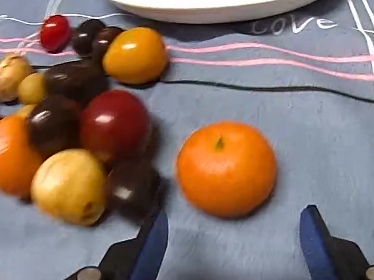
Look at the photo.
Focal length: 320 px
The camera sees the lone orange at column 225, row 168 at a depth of 12.8 cm.
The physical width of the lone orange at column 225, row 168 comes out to 4.4 cm.
